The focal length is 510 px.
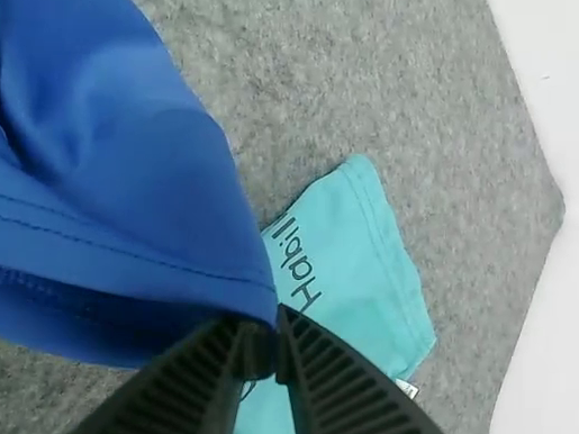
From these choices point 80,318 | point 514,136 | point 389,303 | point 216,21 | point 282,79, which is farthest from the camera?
point 514,136

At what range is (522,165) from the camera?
20.87 inches

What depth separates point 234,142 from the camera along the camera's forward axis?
0.278m

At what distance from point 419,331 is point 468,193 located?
16.2 cm

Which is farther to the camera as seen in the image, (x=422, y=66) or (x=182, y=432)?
(x=422, y=66)

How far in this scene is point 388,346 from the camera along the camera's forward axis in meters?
0.334

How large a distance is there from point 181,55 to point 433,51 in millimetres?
233

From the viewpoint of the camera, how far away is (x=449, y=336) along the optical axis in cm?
44.3

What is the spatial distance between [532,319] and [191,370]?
54.2 cm

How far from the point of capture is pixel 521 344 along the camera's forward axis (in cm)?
54.2

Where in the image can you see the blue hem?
[105,184]

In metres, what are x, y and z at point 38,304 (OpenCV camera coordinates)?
(-0.079, 0.028, 0.163)

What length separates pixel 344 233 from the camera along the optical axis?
307 mm

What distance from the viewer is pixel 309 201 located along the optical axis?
0.950 ft

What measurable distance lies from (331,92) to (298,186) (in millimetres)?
67

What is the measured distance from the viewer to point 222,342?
118mm

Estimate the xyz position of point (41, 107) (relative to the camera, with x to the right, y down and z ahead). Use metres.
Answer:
(-0.077, -0.034, 0.161)

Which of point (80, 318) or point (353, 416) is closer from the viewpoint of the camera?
point (353, 416)
